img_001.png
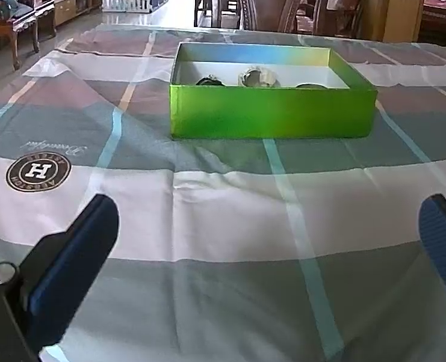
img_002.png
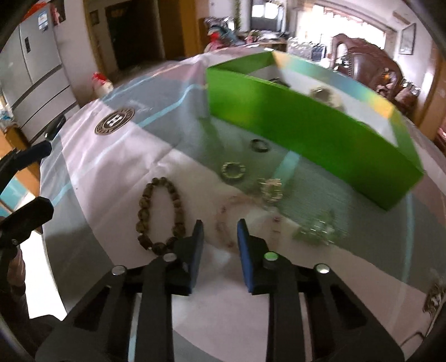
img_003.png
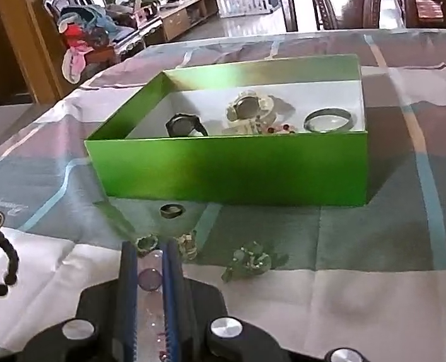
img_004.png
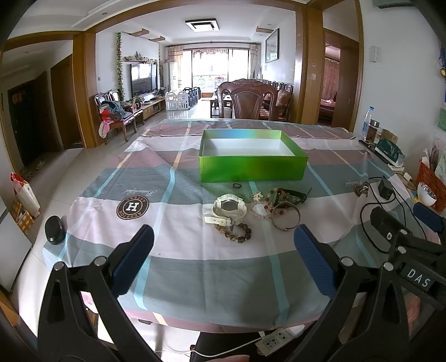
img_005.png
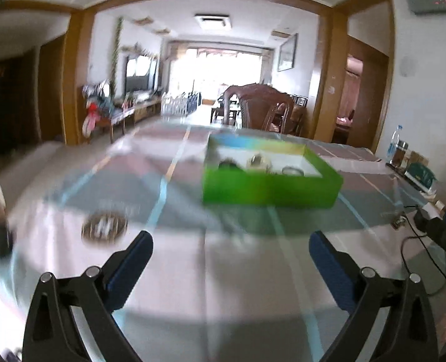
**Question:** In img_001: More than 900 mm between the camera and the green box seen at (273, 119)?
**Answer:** no

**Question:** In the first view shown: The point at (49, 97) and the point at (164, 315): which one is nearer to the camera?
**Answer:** the point at (164, 315)

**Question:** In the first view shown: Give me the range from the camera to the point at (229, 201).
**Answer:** around 380 mm

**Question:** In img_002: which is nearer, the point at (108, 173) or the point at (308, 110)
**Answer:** the point at (308, 110)

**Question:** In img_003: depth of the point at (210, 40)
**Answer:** around 919 mm

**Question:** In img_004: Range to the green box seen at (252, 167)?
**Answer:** around 405 mm

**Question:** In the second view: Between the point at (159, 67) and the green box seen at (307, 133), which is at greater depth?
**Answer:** the point at (159, 67)

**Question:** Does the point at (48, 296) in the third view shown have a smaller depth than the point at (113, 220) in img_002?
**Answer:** no

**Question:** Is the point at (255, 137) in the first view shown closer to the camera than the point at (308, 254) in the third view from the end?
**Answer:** no

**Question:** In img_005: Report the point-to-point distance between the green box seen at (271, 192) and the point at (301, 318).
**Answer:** around 218 mm

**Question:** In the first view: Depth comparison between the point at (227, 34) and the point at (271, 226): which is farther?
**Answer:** the point at (227, 34)

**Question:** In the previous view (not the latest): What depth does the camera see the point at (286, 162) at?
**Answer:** around 402 mm

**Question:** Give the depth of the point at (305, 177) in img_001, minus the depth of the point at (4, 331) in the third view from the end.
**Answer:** 147 mm

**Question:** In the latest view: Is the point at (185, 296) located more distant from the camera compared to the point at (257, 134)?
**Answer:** no

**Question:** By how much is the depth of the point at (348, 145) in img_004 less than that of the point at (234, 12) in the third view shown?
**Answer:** 4140 mm

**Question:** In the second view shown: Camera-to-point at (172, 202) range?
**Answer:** around 154 mm

